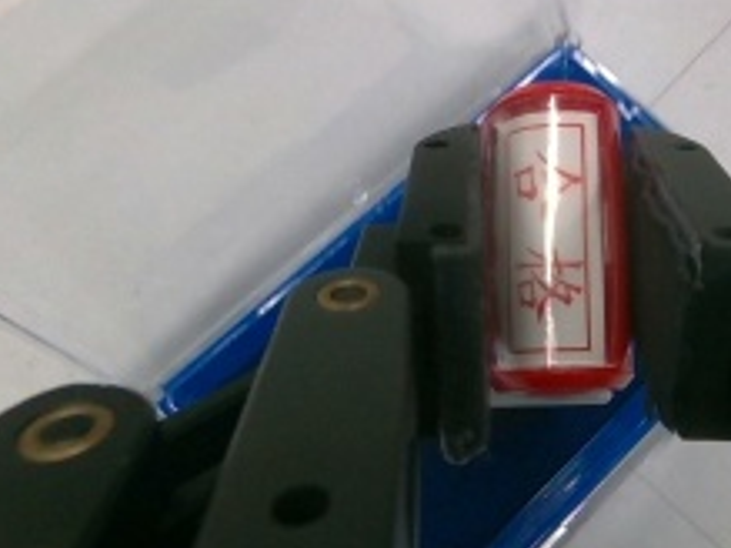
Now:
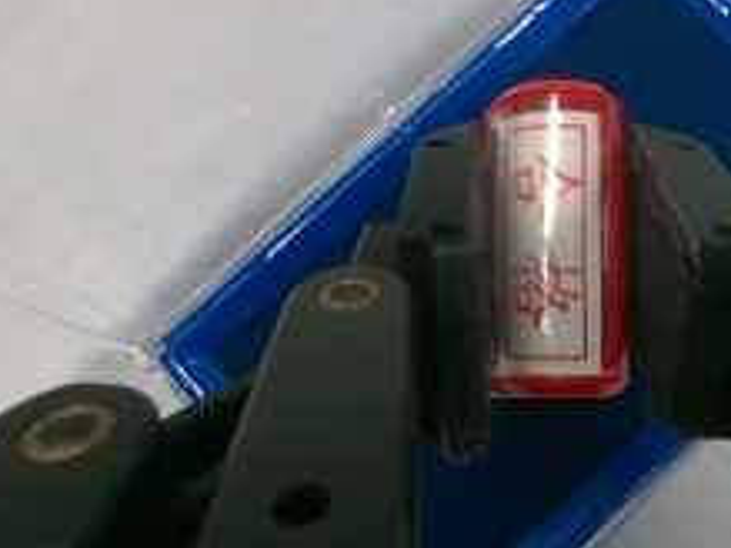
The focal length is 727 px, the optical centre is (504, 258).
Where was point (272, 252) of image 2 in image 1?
[262, 310]
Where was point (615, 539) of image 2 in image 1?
out of view
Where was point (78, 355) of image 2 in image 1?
hidden
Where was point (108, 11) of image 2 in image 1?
[119, 113]
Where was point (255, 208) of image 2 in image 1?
[243, 278]
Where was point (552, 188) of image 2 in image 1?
moved
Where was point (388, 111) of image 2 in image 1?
[362, 196]
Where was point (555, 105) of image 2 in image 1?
moved
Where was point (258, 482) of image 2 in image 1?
on the gripper
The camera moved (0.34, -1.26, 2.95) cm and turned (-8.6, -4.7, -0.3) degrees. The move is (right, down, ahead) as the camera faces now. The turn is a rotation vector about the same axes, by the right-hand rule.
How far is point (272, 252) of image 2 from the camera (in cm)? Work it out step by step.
Same point in image 1: (262, 310)
Lens distortion: small
With the camera's turn undone = (262, 310) rotated by (8.6, 4.7, 0.3) degrees = (327, 200)
Disparity in x = 327 − 272 = 55 px
Pixels from centre = 327 − 504 = -177 px
Depth = (focal length × move right − pixels from centre × move ahead) / disparity = (727 × 0.34 − (-177) × 2.95) / 55 = (247.18 − (-522.15)) / 55 = 769.33 / 55 = 14.0 cm
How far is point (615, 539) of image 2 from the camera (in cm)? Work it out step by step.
Same point in image 1: out of view, so can't triangulate
Depth by eye ≈ 14.6 cm
